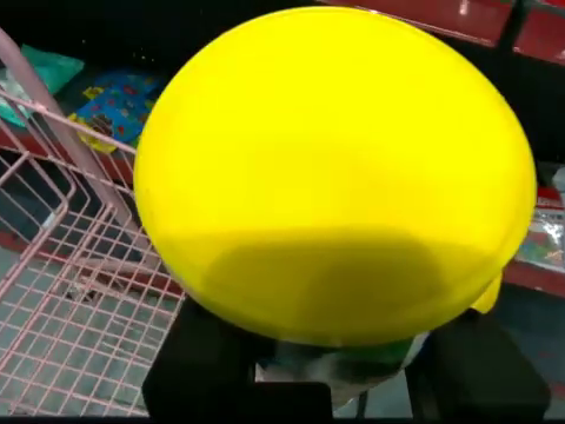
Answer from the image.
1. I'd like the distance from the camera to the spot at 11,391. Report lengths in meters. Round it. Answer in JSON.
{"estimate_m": 0.91}
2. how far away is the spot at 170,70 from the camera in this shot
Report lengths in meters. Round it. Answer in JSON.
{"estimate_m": 0.86}
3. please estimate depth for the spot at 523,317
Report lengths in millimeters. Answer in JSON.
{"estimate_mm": 1103}
